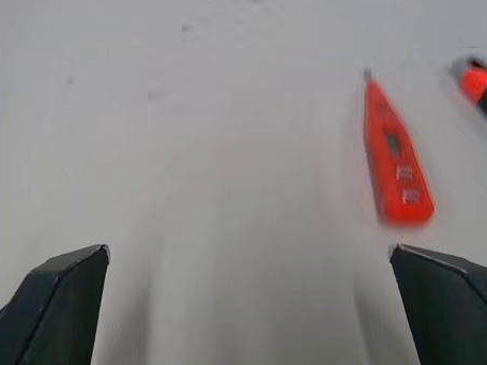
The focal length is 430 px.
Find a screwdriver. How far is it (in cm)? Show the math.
Position in the image: (400, 188)
Endpoints: (369, 155), (410, 141)
Size in pixels = sqrt((410 - 369)^2 + (155 - 141)^2) = 43 px
True size ≈ 1.7 cm
Distance = focal length * true size / size in pixels = 430 * 1.7 / 43 = 17.0 cm
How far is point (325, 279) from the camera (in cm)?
14.9
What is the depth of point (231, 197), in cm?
17.7
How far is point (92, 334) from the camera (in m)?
0.09
